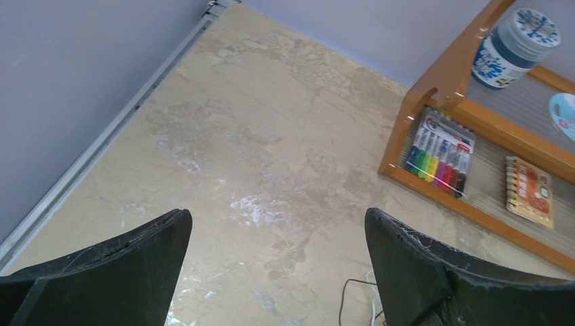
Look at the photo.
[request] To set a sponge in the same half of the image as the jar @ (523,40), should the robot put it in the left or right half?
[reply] right
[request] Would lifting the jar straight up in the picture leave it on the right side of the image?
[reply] yes
